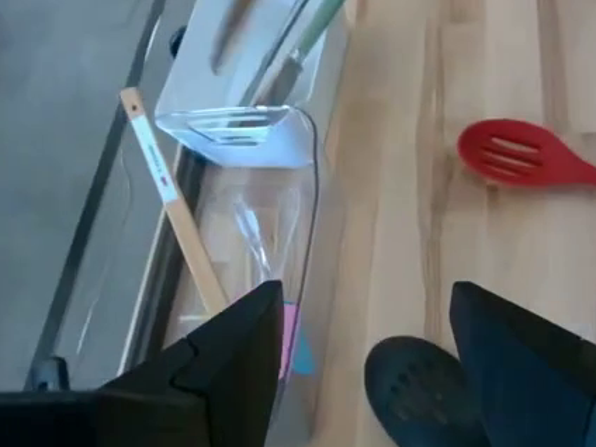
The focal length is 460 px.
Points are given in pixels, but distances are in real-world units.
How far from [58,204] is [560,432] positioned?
207.1 centimetres

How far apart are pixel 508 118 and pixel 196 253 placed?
276 mm

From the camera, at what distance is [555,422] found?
0.064m

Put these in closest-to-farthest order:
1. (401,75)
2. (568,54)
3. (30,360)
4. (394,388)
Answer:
(394,388) < (568,54) < (401,75) < (30,360)

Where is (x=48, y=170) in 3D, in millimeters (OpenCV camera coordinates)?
(-1049, -223, 1979)

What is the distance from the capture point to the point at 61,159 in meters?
1.976

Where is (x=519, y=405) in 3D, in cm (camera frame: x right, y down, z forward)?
(3.7, 3.0, 7.4)

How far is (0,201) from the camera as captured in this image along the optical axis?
2016 mm

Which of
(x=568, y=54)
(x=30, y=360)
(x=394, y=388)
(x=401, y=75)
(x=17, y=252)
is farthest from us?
(x=17, y=252)

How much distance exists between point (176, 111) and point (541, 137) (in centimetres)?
31.2

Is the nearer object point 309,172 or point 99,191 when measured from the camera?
point 309,172

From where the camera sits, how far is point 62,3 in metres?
2.431

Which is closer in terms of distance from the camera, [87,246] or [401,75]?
[401,75]

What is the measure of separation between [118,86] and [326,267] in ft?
6.313

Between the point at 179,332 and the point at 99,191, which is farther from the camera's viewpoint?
the point at 99,191

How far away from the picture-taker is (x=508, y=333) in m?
0.076

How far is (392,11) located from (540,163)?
0.228 m

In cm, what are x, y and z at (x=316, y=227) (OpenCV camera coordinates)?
(1.7, 0.3, 40.0)

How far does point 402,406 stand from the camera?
29.8 centimetres

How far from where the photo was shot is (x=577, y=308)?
11.75 inches

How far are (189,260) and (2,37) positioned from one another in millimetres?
2827

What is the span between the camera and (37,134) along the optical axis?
6.895 ft

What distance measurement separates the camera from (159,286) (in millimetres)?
423
